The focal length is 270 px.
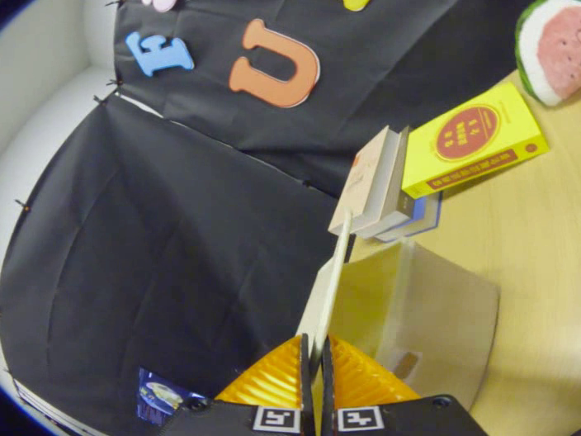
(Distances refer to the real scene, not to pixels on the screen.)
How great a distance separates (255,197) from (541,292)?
100.6 centimetres

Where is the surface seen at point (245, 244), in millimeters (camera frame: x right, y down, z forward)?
(-179, 117, 1038)

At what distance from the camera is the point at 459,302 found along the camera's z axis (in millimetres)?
195

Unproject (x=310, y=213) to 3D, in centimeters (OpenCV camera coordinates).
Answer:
(8.1, -2.1, 107.4)

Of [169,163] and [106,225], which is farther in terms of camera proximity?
[169,163]

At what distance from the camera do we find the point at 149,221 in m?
0.998

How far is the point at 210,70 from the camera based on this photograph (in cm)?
81.8

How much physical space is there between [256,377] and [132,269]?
3.440ft

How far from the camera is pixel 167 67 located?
2.837 ft

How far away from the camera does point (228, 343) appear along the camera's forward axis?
3.033 ft

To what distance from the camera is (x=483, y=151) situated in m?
0.305

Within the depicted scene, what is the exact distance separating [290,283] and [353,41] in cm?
96.7

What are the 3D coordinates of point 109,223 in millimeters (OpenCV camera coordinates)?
(-777, 26, 935)

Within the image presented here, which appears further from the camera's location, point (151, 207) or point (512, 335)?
point (151, 207)

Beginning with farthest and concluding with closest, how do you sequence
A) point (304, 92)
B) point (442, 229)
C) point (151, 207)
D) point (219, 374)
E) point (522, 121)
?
point (151, 207) → point (219, 374) → point (304, 92) → point (442, 229) → point (522, 121)

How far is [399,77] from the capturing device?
0.575 m

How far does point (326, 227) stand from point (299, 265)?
0.670 feet

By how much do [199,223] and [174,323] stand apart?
474 mm

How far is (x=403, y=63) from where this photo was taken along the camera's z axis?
533mm

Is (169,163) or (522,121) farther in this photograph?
(169,163)

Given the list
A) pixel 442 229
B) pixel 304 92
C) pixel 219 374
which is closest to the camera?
pixel 442 229

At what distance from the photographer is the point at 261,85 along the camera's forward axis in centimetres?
80.2

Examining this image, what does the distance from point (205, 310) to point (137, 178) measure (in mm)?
701
